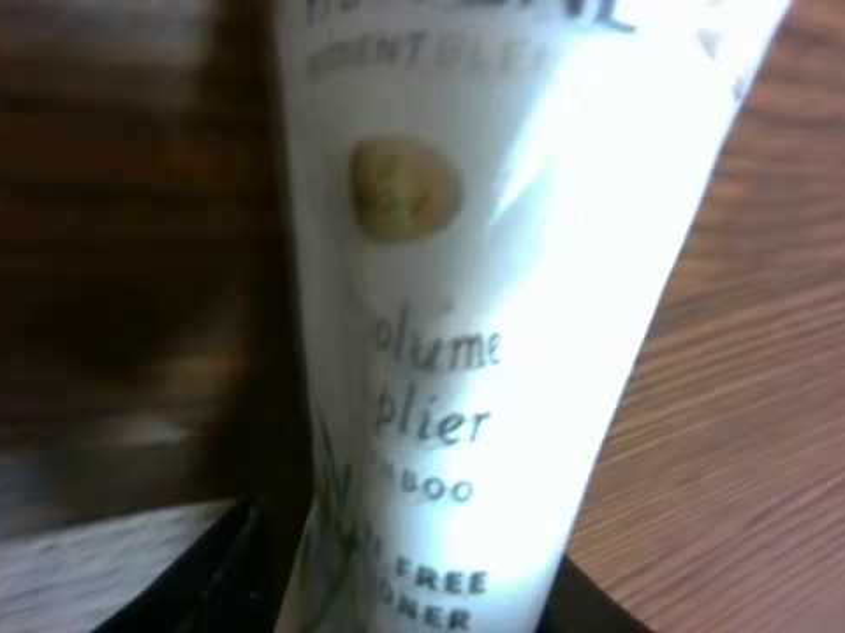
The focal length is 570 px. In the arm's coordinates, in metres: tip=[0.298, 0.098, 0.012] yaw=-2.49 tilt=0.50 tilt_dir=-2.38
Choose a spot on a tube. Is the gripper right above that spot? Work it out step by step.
Tube: pixel (507, 123)
Where the gripper would land: (323, 461)
Error right in the image ≈ 0.001 m
Error up in the image ≈ 0.064 m
Image right, in the arm's axes = (cos(yaw), sin(yaw)) = (cos(-2.49), sin(-2.49)) = (-0.795, -0.606)
Image up, in the arm's axes = (-sin(yaw), cos(yaw)) = (0.606, -0.795)
Move = error right * image right + error up * image up = 0.001 * (-0.795, -0.606) + 0.064 * (0.606, -0.795) = (0.038, -0.051) m
Goal = tip + move = (0.298, 0.098) + (0.038, -0.051) = (0.336, 0.047) m
Distance to move = sqrt(0.038^2 + (-0.051)^2) = 0.064 m
Lined up (within 0.02 m)? 0.064 >= 0.02, so no
